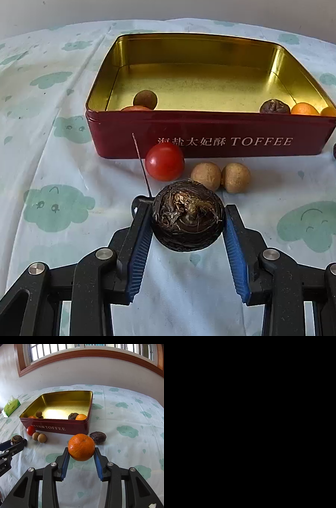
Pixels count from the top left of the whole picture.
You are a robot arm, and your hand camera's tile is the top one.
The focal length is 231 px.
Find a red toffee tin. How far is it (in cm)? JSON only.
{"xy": [212, 140], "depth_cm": 18.9}
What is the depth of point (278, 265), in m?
0.069
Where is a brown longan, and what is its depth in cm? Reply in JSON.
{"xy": [145, 99], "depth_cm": 22.6}
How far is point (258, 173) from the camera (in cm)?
19.7
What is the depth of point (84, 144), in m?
0.206
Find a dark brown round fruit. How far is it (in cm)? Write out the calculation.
Pixel: (188, 221)
Opposite edges: (152, 215), (224, 215)
Apparent size = 224 - 152 = 72 px
Actual size ≈ 3.5 cm
Distance = focal length * actual size / apparent size = 231 * 3.5 / 72 = 11.2 cm
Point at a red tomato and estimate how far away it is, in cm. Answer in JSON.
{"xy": [165, 161], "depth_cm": 17.0}
